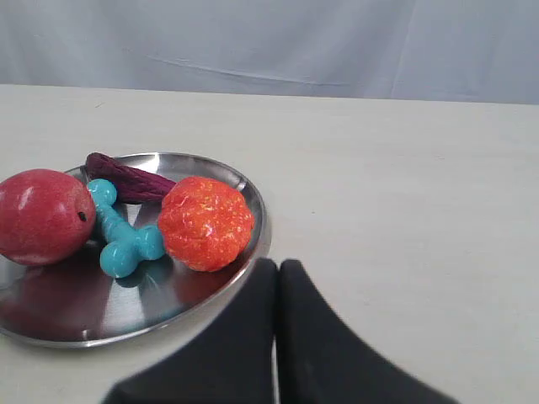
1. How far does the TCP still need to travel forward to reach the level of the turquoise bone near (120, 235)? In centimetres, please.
22.6 centimetres
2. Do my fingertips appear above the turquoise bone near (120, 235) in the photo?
no
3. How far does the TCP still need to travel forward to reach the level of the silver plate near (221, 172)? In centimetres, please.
34.6 centimetres
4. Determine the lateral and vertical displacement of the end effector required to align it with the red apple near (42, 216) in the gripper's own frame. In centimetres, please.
17.2 centimetres to the left / 6.0 centimetres down
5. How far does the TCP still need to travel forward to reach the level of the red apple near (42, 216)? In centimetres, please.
19.3 centimetres
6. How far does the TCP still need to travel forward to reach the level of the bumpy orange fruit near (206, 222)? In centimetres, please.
20.3 centimetres
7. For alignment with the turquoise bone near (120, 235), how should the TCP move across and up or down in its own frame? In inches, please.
5.0 inches to the left / 3.7 inches down
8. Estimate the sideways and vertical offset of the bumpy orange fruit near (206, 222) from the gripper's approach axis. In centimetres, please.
4.9 centimetres to the left / 7.1 centimetres down
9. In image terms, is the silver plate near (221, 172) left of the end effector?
yes
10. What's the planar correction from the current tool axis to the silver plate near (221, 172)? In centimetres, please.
5.2 centimetres to the left / 7.7 centimetres down
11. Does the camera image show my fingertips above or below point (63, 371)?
above
